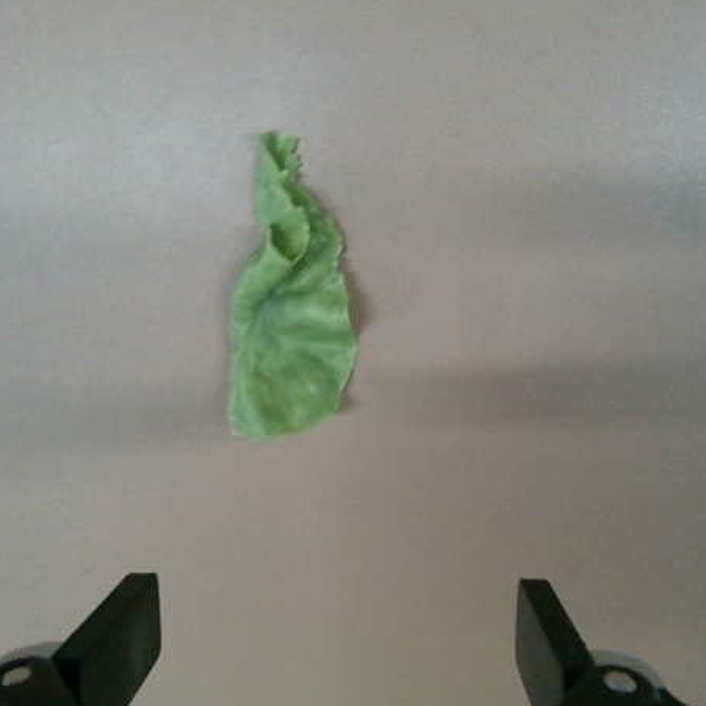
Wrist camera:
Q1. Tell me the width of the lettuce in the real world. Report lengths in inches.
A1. About 2.1 inches

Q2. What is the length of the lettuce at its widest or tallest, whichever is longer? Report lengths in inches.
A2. About 5.5 inches

